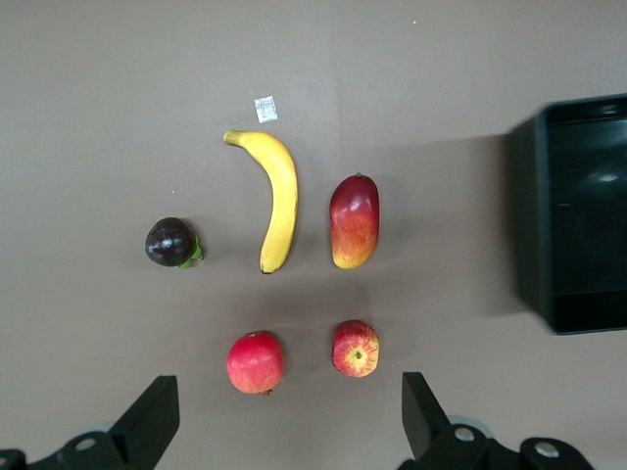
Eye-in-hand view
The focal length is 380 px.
[INFO] distance from the apple at pixel x=356, y=347 to the banana at pixel x=277, y=199: 8.5 in
[INFO] the apple at pixel x=356, y=347 depth value: 19.3 in
[INFO] camera-to-surface at x=400, y=175 distance: 20.1 in
[INFO] estimated depth of the banana at pixel x=277, y=199: 18.7 in
